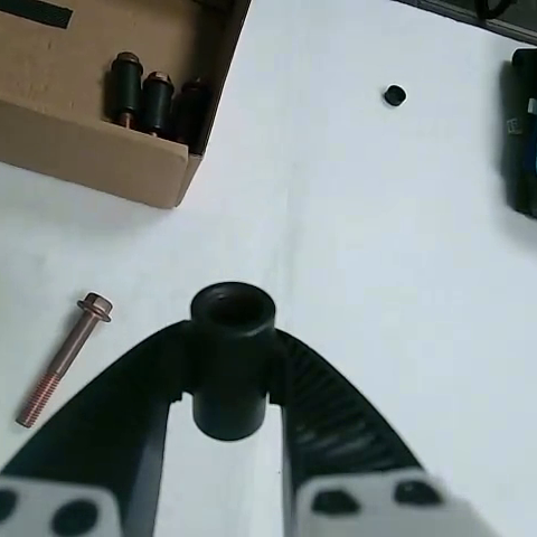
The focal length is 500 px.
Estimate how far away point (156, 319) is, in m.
0.29
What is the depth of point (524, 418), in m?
0.33
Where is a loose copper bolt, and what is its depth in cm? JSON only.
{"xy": [64, 357], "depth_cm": 26.1}
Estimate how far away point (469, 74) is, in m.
0.43
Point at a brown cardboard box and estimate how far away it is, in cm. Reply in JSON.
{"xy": [48, 138], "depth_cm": 26.5}
